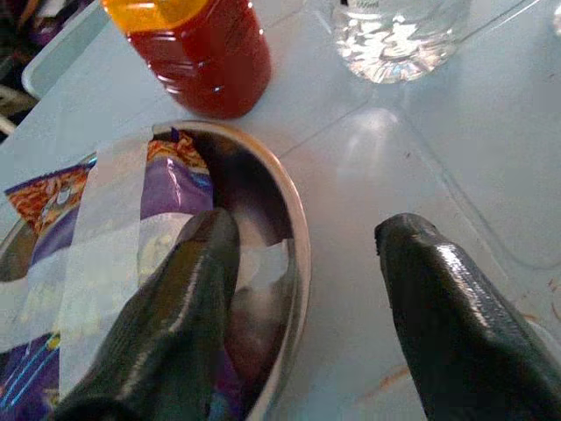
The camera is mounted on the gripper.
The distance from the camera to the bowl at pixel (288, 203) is 0.136m.
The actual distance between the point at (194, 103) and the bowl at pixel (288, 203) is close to 0.096m.
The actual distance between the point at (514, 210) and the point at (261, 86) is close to 0.136m.
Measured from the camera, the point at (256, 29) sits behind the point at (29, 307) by 0.046m.
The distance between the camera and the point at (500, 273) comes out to 0.124m.
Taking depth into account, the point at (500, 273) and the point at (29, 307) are 0.170m apart.
